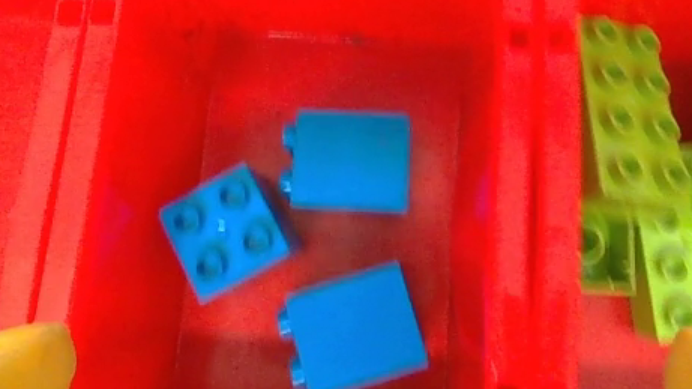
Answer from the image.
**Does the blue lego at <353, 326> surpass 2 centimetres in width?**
yes

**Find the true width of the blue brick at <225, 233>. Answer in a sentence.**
I'd estimate 3.2 centimetres.

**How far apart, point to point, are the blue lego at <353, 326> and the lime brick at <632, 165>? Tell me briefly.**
About 9.7 centimetres apart.

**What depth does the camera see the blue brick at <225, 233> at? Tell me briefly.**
18.2 centimetres from the camera.

